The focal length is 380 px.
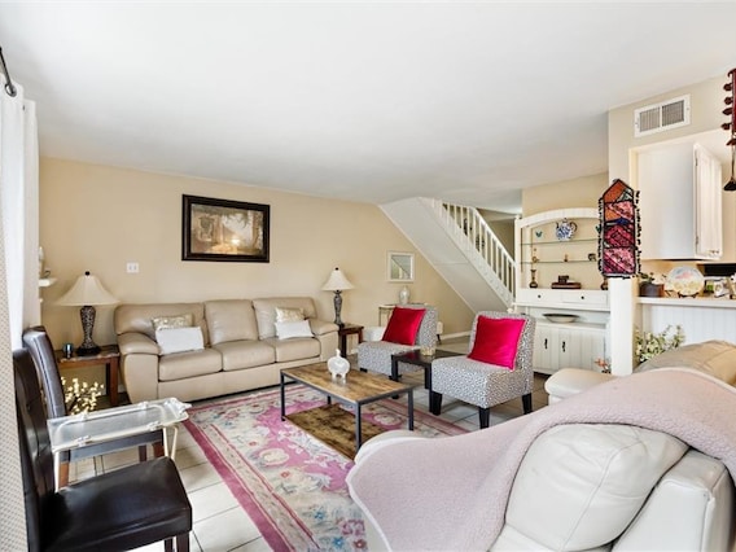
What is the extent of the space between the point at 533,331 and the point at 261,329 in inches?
123

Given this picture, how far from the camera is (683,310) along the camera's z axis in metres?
2.53

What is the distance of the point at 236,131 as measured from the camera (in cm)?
315

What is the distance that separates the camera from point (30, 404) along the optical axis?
137 centimetres

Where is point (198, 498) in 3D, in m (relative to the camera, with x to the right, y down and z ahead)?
(-0.96, 1.26, 2.17)

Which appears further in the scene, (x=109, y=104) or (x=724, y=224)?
(x=724, y=224)

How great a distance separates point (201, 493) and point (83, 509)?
40.8 inches

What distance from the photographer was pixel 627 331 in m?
2.62

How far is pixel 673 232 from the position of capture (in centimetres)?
270

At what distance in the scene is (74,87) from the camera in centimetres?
241

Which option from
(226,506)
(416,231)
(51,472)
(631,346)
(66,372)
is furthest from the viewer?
(416,231)

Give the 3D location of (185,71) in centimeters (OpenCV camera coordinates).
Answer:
(-106, -119, 223)

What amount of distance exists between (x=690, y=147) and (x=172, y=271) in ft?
16.4

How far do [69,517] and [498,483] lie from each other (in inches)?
53.9

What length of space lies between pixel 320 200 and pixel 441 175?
2.01 metres

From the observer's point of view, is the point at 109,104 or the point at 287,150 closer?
the point at 109,104

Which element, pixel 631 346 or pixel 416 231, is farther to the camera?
pixel 416 231

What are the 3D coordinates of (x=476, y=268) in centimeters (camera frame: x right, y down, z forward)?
(180, -12, 627)

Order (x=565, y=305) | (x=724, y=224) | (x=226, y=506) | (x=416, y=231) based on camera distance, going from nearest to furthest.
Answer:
(x=226, y=506)
(x=724, y=224)
(x=565, y=305)
(x=416, y=231)

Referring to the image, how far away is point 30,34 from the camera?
1.88m

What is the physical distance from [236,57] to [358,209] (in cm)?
416

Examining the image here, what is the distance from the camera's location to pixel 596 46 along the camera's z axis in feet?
6.51

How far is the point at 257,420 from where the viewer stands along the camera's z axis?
327 centimetres
